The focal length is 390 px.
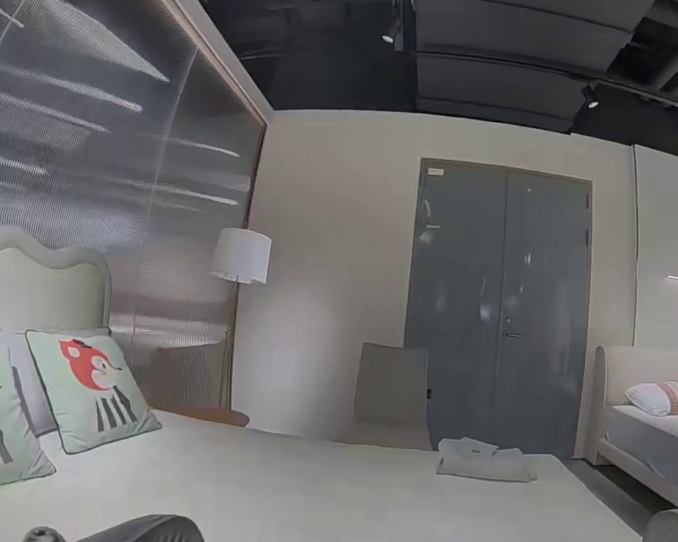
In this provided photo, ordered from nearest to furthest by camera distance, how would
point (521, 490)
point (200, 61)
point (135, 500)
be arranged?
point (135, 500), point (521, 490), point (200, 61)

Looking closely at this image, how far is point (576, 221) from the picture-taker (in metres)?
2.756

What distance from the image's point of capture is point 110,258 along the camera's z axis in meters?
1.788

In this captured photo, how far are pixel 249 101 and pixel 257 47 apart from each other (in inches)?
43.78

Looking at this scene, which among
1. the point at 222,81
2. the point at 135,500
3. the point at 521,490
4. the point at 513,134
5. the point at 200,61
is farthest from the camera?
the point at 513,134

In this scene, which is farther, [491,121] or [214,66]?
[491,121]

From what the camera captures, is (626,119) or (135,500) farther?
(626,119)

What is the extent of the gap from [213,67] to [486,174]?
2233 millimetres

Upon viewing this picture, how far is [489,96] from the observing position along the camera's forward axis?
274.5 cm

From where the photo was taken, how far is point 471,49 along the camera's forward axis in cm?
227.9

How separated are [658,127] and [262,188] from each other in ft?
12.226

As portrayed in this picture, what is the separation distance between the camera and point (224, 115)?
274.9 cm

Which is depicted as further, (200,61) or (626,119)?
(626,119)

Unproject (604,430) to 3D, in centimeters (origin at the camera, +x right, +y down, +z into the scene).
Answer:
(191.0, 114.9, 221.3)

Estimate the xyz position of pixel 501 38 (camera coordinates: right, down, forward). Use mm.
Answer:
(930, -1532, 2093)

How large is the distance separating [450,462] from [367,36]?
3.687m

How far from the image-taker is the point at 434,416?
2733 mm

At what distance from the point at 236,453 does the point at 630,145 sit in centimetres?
378.3

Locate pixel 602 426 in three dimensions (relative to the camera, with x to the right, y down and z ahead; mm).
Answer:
(1915, 1130, 2252)

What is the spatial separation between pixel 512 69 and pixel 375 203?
4.782 feet

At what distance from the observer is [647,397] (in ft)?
6.429

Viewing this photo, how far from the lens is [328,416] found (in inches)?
111.97

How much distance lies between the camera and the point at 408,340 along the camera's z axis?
2859 millimetres
